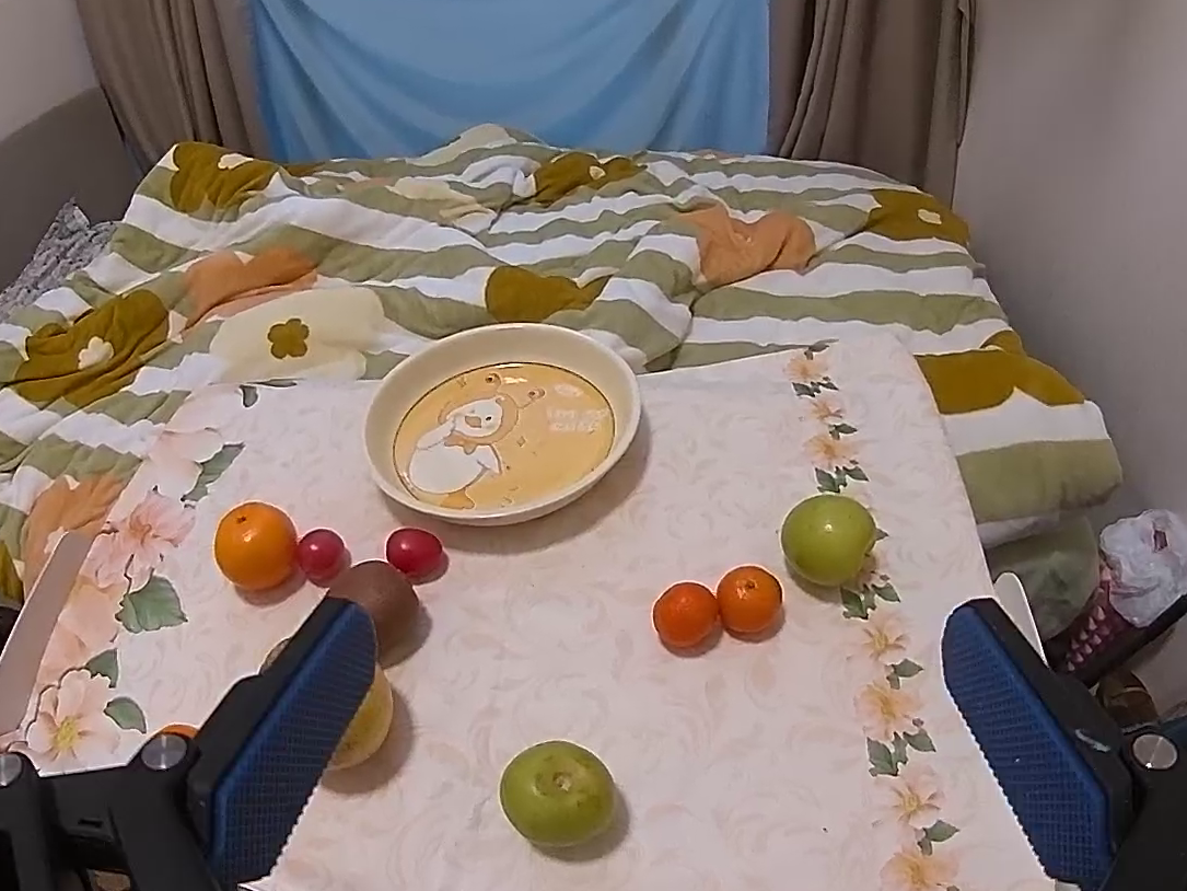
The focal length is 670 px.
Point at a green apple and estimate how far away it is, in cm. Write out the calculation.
Position in the image: (828, 530)
Opposite edges: (806, 580), (845, 496)
Size in the image = sqrt((845 - 806)^2 + (580 - 496)^2) = 93 px
True size ≈ 5.3 cm
Depth = focal length * true size / size in the image = 670 * 5.3 / 93 = 38.2 cm
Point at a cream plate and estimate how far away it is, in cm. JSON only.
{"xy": [500, 421], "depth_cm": 48.4}
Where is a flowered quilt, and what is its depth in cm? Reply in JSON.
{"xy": [239, 268], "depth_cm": 92.8}
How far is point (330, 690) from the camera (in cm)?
8.9
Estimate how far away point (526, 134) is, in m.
1.43
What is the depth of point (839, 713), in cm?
32.2
